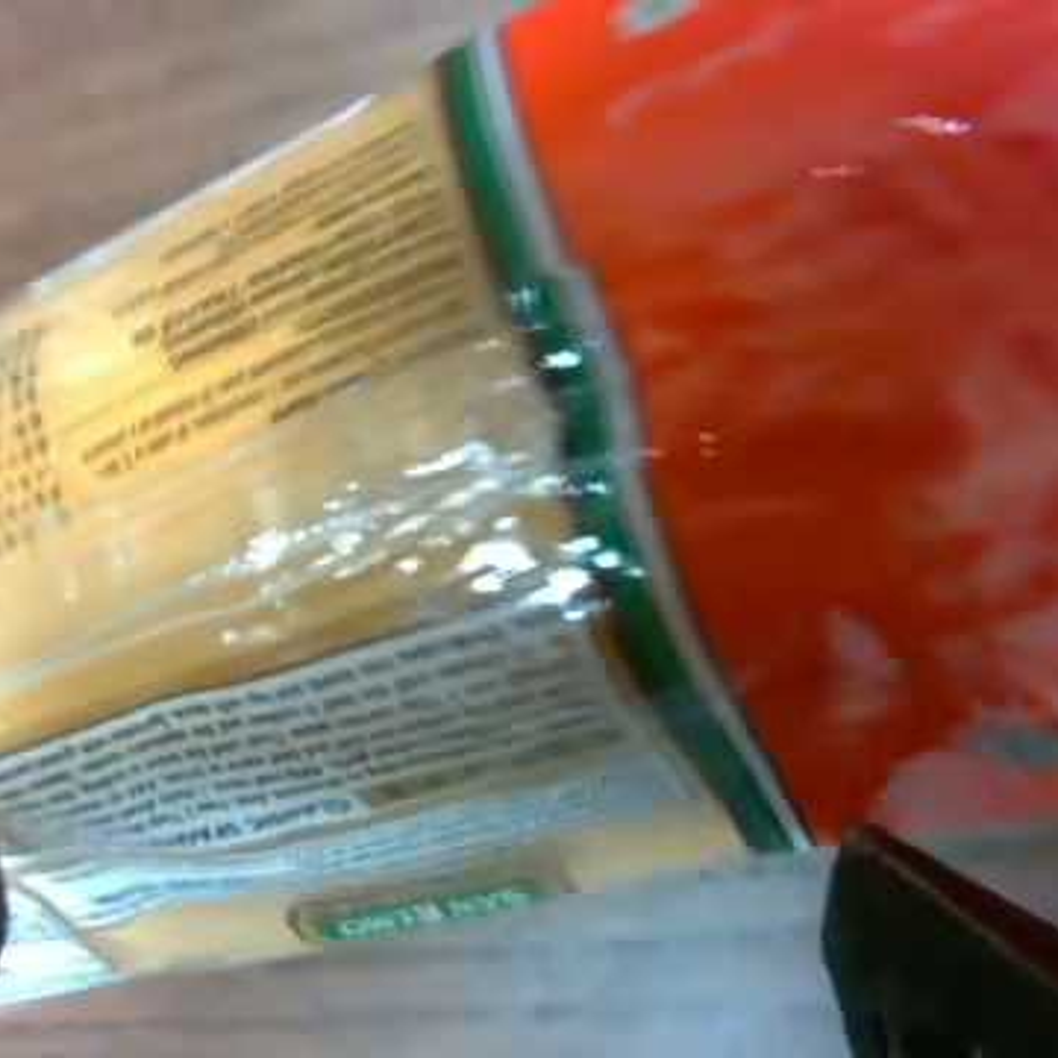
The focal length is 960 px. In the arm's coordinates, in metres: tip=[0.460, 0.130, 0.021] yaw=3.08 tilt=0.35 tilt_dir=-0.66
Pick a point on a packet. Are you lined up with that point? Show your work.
Packet: pixel (662, 474)
Spot straight below the gripper: (424, 841)
Offset right in the image ~ 0.022 m
Offset up in the image ~ 0.041 m
Image right, in the arm's axes = (cos(yaw), sin(yaw)) = (cos(3.08), sin(3.08)) = (-0.998, 0.062)
Image up, in the arm's axes = (-sin(yaw), cos(yaw)) = (-0.062, -0.998)
Move = offset right * image right + offset up * image up = 0.022 * (-0.998, 0.062) + 0.041 * (-0.062, -0.998) = (-0.024, -0.040) m
New position = tip + move = (0.460, 0.130) + (-0.024, -0.040) = (0.436, 0.090) m
Length of the move = sqrt((-0.024)**2 + (-0.040)**2) = 0.047 m
Lined up (within 0.02 m)? 0.047 >= 0.02, so no
